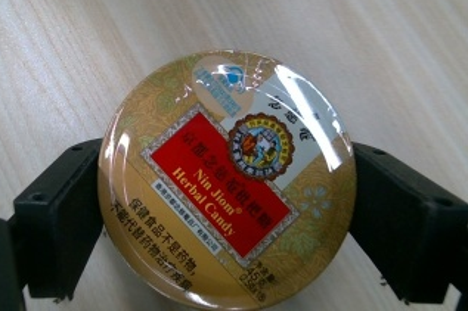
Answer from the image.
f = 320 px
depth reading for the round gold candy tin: 9 cm.
